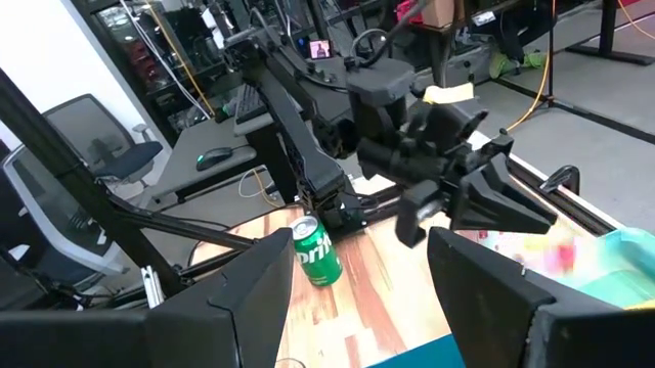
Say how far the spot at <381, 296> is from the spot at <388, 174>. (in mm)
The distance separating the spot at <381, 296> and the spot at <388, 174> is roughly 260 millimeters.
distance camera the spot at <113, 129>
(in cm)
The distance from the camera to the spot at <113, 129> is 300.1 centimeters.
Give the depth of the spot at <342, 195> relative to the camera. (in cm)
From the viewpoint of this photo, the spot at <342, 195> is 72.1 centimeters away.
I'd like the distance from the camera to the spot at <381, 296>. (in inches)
Seen from the camera, the spot at <381, 296> lies at a depth of 21.1 inches.
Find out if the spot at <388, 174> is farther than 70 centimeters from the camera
nope
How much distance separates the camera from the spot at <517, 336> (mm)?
The estimated depth of the spot at <517, 336> from the camera is 63 millimeters.
